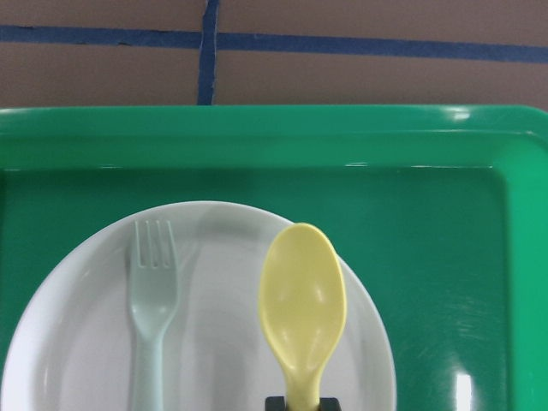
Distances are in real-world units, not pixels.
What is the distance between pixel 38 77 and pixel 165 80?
6.8 cm

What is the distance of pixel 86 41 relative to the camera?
213mm

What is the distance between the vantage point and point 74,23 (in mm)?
213

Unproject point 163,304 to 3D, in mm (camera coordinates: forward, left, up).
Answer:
(193, 54, -47)

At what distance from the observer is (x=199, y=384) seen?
195mm

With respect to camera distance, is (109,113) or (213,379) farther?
(213,379)

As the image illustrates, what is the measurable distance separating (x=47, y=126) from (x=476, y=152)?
0.20 m

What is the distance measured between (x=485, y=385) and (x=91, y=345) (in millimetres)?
199

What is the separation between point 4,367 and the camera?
194mm

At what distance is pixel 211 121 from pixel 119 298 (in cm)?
9.7

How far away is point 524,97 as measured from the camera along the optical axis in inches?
8.56

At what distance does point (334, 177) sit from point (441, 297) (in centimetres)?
8.3

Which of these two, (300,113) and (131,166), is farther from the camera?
(131,166)

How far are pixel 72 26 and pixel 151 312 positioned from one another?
15.7cm

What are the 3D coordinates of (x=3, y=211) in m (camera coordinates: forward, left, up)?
(0.202, 0.138, -0.002)

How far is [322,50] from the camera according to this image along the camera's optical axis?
216 millimetres

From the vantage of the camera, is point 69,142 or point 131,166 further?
point 131,166

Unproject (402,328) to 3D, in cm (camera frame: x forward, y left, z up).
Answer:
(20.5, -6.6, -6.2)

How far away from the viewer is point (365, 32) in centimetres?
21.7

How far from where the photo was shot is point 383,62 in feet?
0.71

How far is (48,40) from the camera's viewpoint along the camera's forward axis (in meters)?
0.21
